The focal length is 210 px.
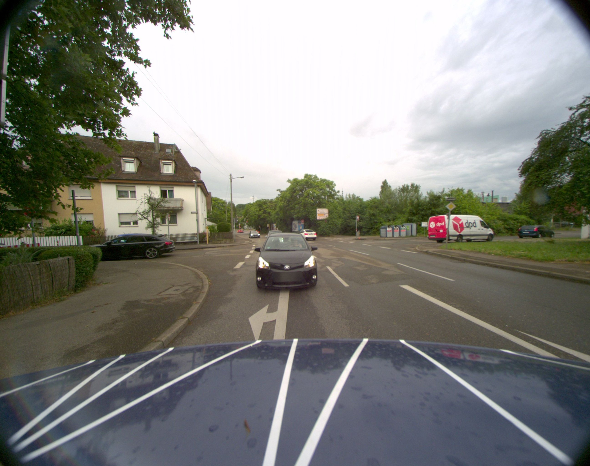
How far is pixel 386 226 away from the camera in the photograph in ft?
95.8

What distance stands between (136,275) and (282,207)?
3239 centimetres

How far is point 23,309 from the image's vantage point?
3.90 meters

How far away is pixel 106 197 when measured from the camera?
68.5 ft

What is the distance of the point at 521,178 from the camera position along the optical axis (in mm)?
12183

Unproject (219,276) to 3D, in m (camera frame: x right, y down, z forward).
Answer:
(-2.93, 1.57, 7.93)

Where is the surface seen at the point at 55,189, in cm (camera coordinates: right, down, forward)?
(-622, -117, 535)

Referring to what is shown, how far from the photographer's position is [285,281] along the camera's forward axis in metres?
5.17

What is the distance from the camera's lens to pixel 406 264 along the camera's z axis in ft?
32.1

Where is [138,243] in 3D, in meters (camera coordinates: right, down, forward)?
(-9.22, 0.49, 12.07)

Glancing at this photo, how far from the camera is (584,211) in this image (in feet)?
30.1

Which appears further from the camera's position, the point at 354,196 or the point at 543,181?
the point at 354,196

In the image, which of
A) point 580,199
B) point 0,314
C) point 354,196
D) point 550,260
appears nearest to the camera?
point 0,314

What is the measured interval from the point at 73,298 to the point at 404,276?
9361mm

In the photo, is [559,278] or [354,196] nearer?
[559,278]

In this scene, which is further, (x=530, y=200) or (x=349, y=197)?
(x=349, y=197)

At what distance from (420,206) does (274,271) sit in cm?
3571

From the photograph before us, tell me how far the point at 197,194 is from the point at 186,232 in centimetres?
440

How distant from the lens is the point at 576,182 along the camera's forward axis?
933 cm

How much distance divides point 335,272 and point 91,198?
1004 inches

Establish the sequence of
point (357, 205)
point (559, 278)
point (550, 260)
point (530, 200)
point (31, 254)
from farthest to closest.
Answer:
1. point (357, 205)
2. point (530, 200)
3. point (550, 260)
4. point (31, 254)
5. point (559, 278)

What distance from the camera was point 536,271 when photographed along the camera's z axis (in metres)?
7.25

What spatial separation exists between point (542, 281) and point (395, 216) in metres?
32.7
